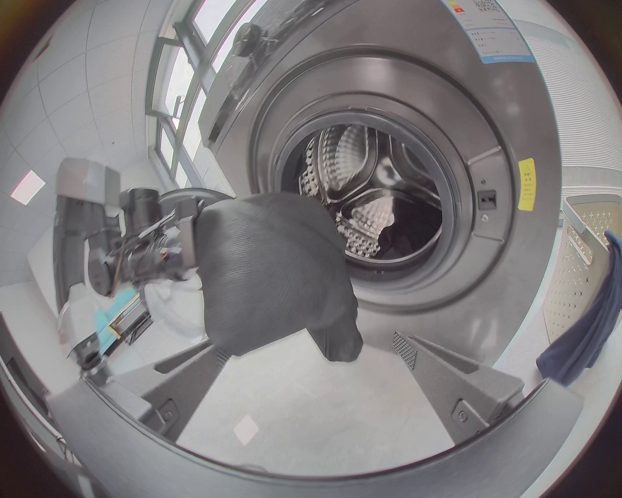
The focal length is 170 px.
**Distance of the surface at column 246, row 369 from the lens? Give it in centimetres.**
Around 62.1 centimetres.

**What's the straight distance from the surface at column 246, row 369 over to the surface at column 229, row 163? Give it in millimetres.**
Roughly 797 millimetres in a straight line.

